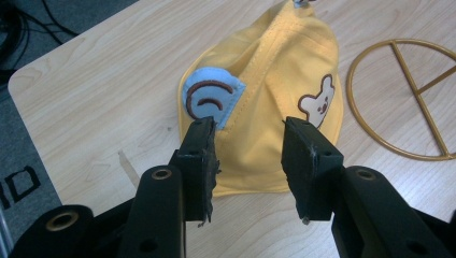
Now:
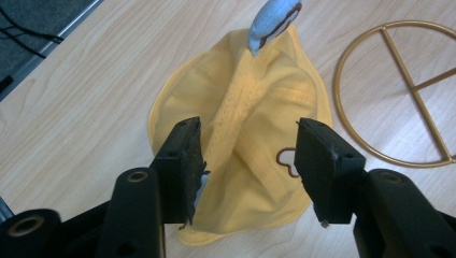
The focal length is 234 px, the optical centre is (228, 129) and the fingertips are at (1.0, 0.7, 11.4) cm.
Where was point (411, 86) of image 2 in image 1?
[415, 90]
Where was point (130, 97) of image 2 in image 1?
[166, 63]
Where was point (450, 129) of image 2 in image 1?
[448, 130]
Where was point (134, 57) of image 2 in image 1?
[177, 33]
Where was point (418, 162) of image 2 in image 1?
[420, 155]
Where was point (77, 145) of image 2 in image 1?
[110, 96]
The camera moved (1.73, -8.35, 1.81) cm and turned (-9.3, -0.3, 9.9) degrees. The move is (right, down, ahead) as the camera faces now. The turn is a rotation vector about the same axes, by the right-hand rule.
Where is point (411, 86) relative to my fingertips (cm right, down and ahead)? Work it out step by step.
Match in image 1: (415, 90)
Lens distortion: small
Corrected for the turn = (415, 90) rotated by (9.3, 0.3, -9.9) degrees = (414, 15)
Disparity in y = 15 - 86 = -71 px
Pixels from centre = 15 - 129 = -114 px
Depth = (focal length × move down - pixels from centre × move ahead) / disparity = (234 × (-8.35) - (-114) × 1.81) / (-71) = (-1953.9 - (-206.34)) / (-71) = -1747.56 / (-71) = 24.6 cm
Right of the camera ≈ 19.5 cm
Down from the camera ≈ -4.5 cm
From the fingertips = (right, down, depth) - fingertips = (19.5, -4.5, 24.6) - (1.0, 0.7, 11.4) = (18.5, -5.2, 13.2) cm
Would closing now pinch that exact spot? no
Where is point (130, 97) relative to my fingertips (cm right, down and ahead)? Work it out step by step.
Match in image 1: (166, 63)
Lens distortion: small
Corrected for the turn = (166, 63) rotated by (9.3, 0.3, -9.9) degrees = (149, 33)
Disparity in y = 33 - 97 = -64 px
Pixels from centre = 33 - 129 = -96 px
Depth = (focal length × move down - pixels from centre × move ahead) / disparity = (234 × (-8.35) - (-96) × 1.81) / (-64) = (-1953.9 - (-173.76)) / (-64) = -1780.14 / (-64) = 27.8 cm
Right of the camera = (x - centre x) × depth / focal length = (130 - 228) × 27.8 / 234 = -11.6 cm
Down from the camera = (y - centre y) × depth / focal length = (97 - 129) × 27.8 / 234 = -3.8 cm
From the fingertips = (right, down, depth) - fingertips = (-11.6, -3.8, 27.8) - (1.0, 0.7, 11.4) = (-12.6, -4.5, 16.4) cm
Would closing now pinch that exact spot? no
